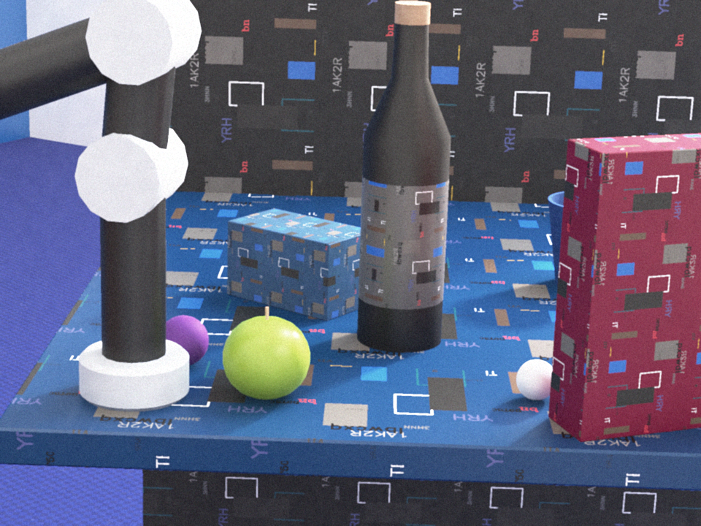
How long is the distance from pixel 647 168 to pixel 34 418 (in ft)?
1.636

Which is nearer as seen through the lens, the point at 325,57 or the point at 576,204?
the point at 576,204

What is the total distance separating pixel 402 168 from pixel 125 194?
26.4 centimetres

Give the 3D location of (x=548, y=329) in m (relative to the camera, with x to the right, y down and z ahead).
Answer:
(0.184, 0.062, 1.420)

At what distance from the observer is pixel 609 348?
114.6 cm

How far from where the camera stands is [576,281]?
3.766 feet

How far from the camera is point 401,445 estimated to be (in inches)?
45.21

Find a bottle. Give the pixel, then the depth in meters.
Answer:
(404, 200), 1.308 meters

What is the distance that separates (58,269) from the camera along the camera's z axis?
4041 mm

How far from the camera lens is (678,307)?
115.7 cm

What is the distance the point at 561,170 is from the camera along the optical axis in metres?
1.887

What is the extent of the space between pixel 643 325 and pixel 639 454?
9.7 cm

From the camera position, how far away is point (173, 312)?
1.437 meters

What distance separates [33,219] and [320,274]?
3255 mm

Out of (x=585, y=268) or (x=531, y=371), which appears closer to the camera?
(x=585, y=268)

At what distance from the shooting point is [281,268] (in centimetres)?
144.5

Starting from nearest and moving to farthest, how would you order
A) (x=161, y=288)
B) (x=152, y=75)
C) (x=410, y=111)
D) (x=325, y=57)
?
1. (x=152, y=75)
2. (x=161, y=288)
3. (x=410, y=111)
4. (x=325, y=57)

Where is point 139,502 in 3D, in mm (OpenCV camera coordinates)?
(-369, 419, 2682)
